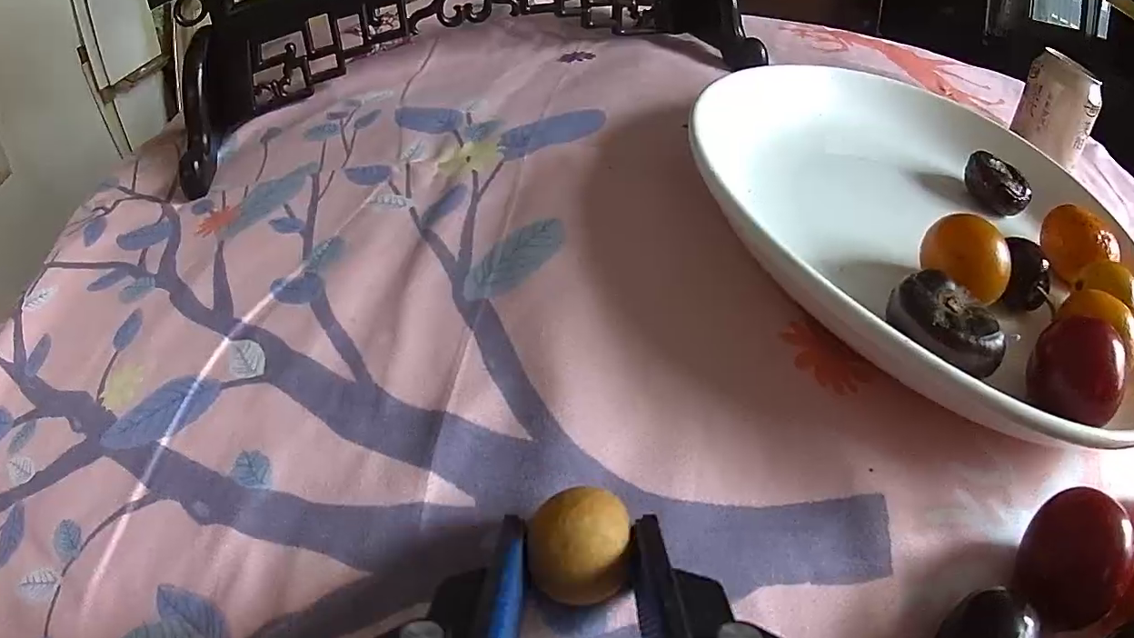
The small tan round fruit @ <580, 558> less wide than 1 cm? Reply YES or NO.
NO
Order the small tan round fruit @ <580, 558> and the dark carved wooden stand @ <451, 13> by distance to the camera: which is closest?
the small tan round fruit
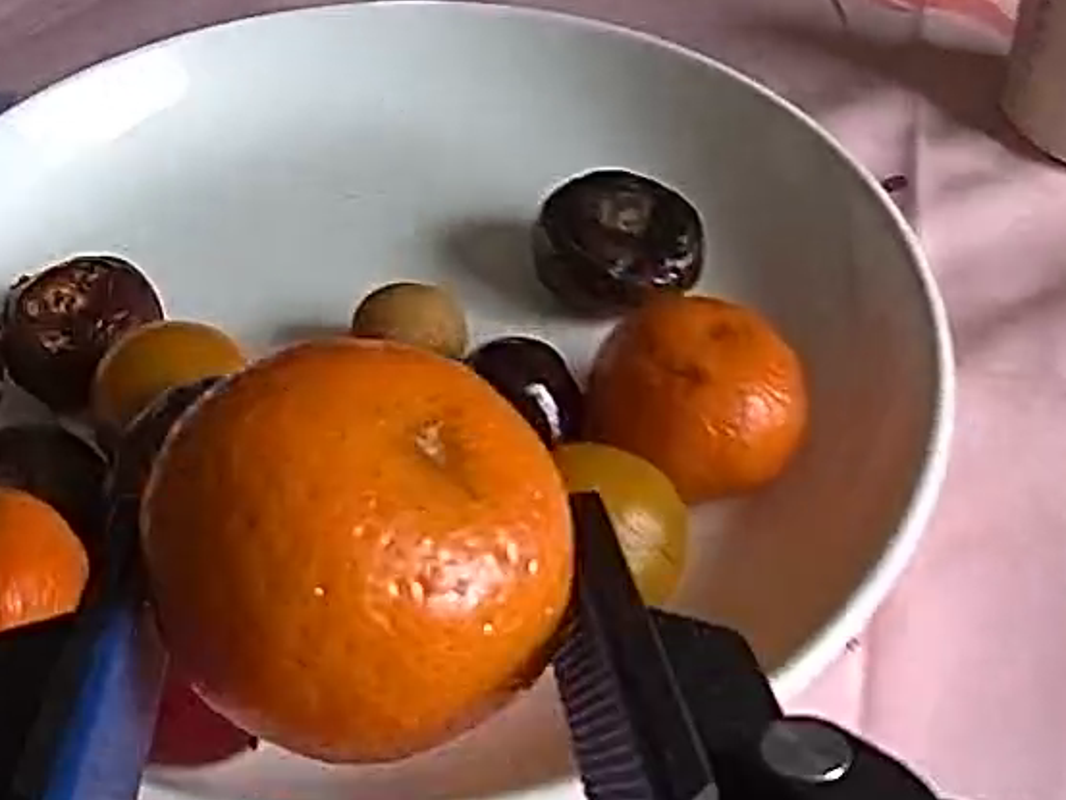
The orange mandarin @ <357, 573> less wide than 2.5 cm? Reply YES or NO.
NO
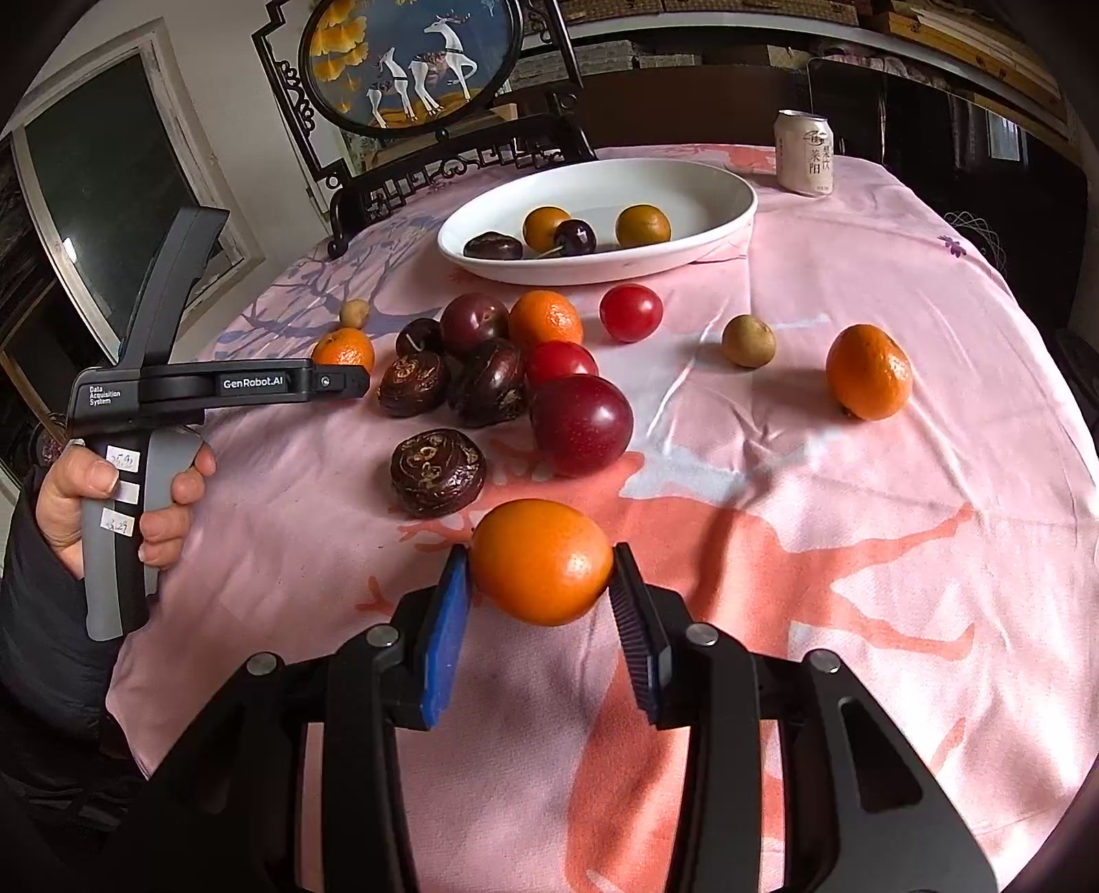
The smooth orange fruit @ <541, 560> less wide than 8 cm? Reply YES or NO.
YES
